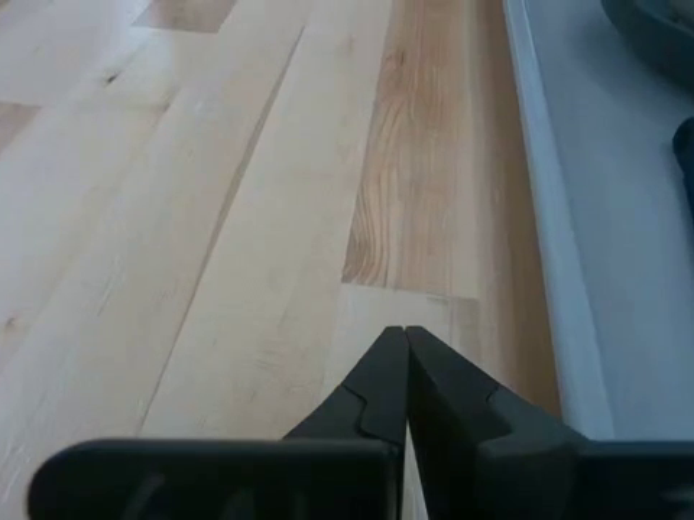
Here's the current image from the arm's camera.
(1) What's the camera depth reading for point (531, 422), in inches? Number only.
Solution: 2.4
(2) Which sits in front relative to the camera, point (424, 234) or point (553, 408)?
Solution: point (553, 408)
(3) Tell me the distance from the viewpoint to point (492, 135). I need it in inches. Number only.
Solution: 7.9
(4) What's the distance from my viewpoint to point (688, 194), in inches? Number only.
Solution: 6.7
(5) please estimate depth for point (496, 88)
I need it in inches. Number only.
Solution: 8.7
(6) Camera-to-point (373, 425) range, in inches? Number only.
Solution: 2.4
